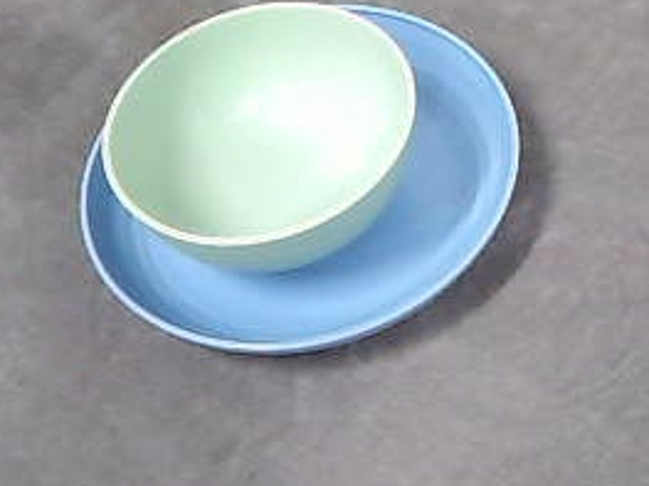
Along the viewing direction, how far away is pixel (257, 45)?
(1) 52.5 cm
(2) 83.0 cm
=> (1)
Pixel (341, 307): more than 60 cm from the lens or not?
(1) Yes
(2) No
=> (2)
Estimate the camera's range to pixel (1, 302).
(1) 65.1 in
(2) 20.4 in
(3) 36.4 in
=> (2)
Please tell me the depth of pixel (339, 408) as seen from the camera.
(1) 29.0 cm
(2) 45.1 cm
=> (2)
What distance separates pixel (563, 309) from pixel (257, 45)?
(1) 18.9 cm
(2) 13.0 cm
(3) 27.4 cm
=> (1)
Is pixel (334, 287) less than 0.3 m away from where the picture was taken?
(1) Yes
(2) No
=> (2)
